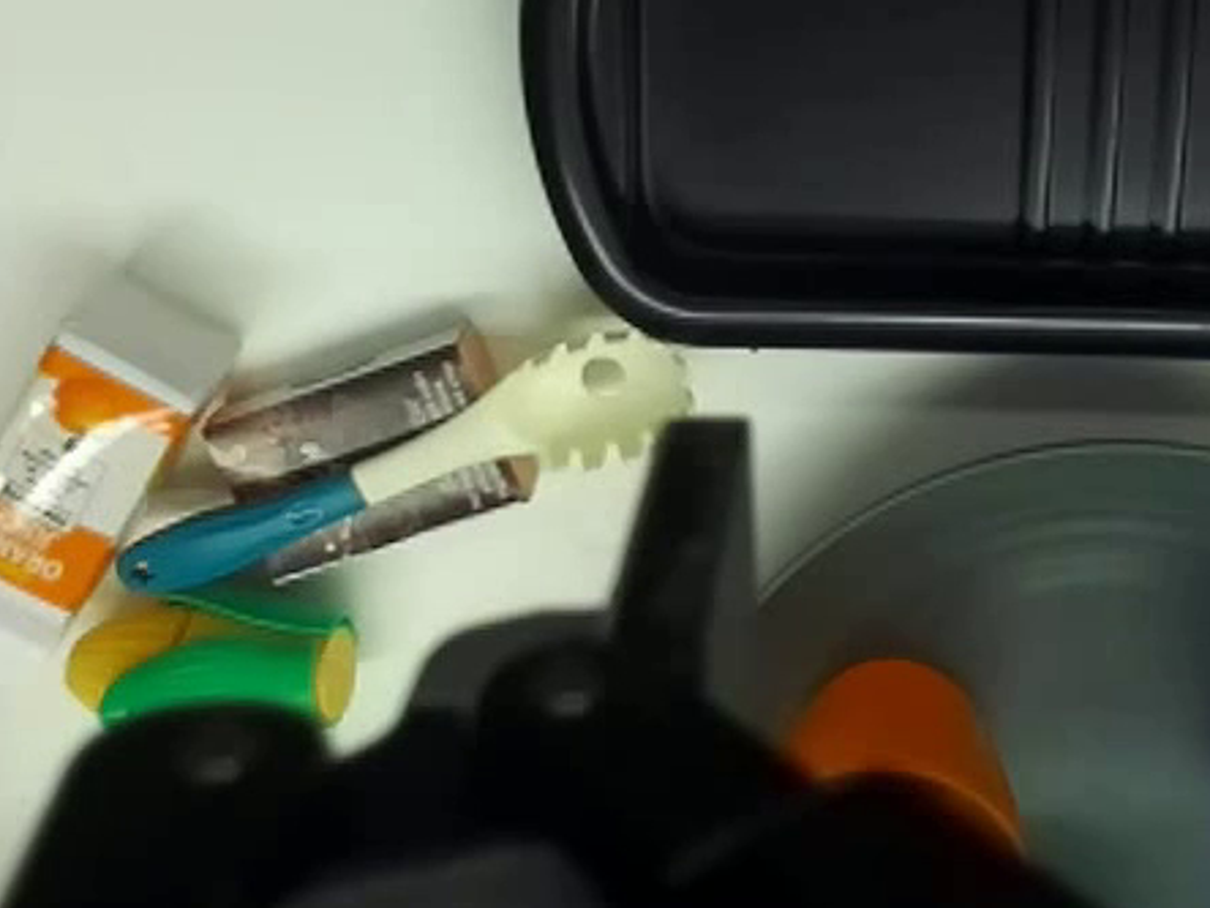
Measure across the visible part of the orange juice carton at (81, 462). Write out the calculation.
Actual span ~ 3.7 cm
Edge pixels: (10, 422), (142, 497)
Apparent span = sqrt((142 - 10)**2 + (497 - 422)**2) = 152 px
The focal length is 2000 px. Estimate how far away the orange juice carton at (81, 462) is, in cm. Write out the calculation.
Distance from the camera = focal length * actual span / apparent span = 2000 * 3.7 / 152 = 48.7 cm
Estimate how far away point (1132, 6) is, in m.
0.511
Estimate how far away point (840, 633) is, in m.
0.558
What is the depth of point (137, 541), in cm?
53.6
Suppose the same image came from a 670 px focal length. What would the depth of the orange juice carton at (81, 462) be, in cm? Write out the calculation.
Distance from the camera = focal length * actual span / apparent span = 670 * 3.7 / 152 = 16.3 cm
